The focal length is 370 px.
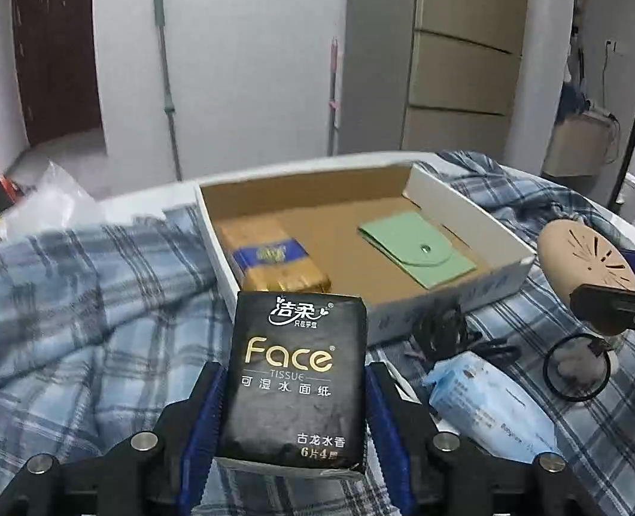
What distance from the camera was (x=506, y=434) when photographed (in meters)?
0.142

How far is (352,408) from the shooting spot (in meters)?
0.108

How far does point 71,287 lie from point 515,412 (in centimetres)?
26.9

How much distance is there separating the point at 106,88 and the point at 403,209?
1192 mm

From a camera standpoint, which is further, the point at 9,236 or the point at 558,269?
the point at 9,236

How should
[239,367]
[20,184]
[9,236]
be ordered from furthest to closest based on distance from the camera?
[20,184] > [9,236] > [239,367]

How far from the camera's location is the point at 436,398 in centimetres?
16.3

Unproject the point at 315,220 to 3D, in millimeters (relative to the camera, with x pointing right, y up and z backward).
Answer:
(-2, 36, -352)

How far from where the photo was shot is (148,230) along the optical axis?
27.8 centimetres

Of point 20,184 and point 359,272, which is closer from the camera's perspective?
point 359,272

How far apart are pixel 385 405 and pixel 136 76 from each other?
1364mm

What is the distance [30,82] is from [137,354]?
13.437ft

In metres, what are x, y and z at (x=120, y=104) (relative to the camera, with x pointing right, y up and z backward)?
(-0.693, 0.561, -1.100)

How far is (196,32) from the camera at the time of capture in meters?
1.081

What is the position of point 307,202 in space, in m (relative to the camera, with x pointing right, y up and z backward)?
(-0.010, 0.056, -0.368)

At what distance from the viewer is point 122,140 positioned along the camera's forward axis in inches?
46.20

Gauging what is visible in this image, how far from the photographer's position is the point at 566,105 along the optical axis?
144.5 cm

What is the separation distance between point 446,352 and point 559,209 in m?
0.303

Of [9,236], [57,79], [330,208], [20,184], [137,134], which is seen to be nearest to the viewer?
[9,236]

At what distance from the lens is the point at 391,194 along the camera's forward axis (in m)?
0.407

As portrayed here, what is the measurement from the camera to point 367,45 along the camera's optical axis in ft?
3.883

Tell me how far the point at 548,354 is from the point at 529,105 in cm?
159.0

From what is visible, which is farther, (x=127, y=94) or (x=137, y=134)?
(x=137, y=134)
